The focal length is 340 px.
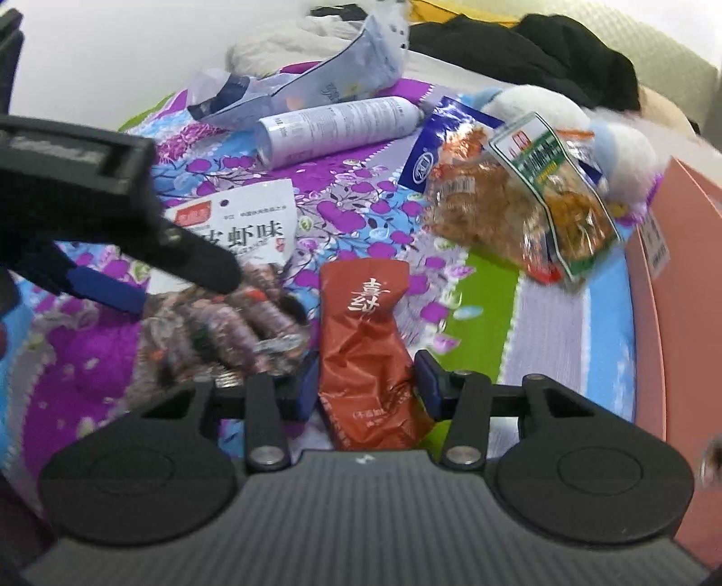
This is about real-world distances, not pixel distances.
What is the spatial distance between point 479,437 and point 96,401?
0.197 m

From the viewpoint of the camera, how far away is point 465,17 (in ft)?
2.238

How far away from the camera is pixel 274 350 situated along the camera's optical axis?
16.2 cm

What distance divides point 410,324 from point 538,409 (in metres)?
0.130

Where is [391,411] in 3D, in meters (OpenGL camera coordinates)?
(0.010, -0.052, -0.123)

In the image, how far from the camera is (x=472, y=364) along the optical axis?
0.581 ft

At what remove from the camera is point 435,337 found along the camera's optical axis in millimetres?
191

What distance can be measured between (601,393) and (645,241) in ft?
0.545

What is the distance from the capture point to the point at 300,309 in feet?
0.585

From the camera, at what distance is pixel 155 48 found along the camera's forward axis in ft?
2.525

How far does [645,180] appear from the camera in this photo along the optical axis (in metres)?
0.264

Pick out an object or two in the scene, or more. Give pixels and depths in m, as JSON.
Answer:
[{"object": "opened grey-blue package", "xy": [316, 77], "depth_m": 0.319}, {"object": "plush toy", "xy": [564, 117], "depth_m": 0.288}, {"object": "red snack pouch", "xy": [366, 347], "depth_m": 0.141}]

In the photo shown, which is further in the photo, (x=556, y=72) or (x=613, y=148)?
(x=556, y=72)

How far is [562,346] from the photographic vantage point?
0.191 m

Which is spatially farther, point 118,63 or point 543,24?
point 118,63

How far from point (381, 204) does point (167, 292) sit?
0.192 metres

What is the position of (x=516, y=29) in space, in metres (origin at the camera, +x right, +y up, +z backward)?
(0.392, 0.650, -0.623)

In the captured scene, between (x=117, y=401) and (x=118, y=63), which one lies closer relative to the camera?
(x=117, y=401)
